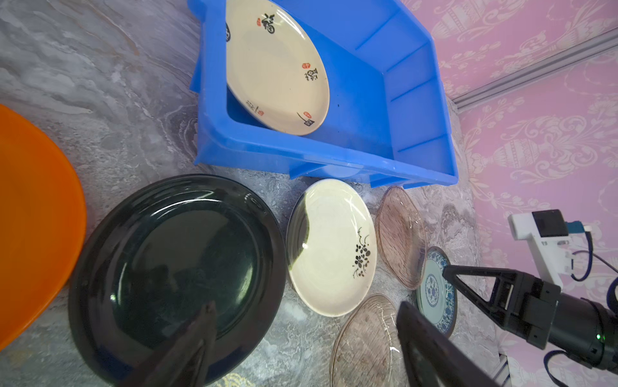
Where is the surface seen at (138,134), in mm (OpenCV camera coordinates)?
(-137, -43, 176)

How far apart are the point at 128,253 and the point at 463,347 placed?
2.009ft

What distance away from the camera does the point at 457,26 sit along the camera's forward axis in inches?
19.65

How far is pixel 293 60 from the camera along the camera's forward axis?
0.28 metres

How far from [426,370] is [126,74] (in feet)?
0.86

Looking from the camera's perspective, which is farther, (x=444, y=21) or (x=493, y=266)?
(x=493, y=266)

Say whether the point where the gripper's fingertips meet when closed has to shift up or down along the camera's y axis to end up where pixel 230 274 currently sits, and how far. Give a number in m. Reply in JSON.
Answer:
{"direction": "down", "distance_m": 0.021}

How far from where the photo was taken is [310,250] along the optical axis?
25.7 centimetres

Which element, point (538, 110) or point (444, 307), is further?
point (538, 110)

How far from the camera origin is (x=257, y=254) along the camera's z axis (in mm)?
212

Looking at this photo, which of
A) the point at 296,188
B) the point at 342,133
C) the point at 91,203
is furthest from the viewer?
the point at 342,133

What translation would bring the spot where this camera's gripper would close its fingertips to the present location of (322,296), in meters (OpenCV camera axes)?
(0.018, 0.063, 0.154)

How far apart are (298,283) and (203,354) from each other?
0.479 feet

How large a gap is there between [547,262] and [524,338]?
0.09 metres

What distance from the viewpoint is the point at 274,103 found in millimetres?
248

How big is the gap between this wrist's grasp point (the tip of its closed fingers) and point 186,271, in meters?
0.12

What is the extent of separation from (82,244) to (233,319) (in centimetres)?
11.8

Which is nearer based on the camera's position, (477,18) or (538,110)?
(477,18)

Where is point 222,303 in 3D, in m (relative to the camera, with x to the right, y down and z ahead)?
(-0.072, 0.091, 0.187)

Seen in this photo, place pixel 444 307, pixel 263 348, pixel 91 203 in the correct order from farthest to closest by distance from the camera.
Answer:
pixel 444 307, pixel 263 348, pixel 91 203

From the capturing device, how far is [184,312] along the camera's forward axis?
169mm

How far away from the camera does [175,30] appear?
20.8 centimetres

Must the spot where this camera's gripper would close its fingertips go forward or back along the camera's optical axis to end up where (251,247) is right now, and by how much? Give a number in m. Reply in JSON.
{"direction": "forward", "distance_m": 0.114}

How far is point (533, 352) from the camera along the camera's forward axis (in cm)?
56.6

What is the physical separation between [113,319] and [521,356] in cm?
90.1

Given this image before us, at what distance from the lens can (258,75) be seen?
240 millimetres

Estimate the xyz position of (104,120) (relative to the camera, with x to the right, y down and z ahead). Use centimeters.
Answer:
(-15.4, -5.0, 16.5)
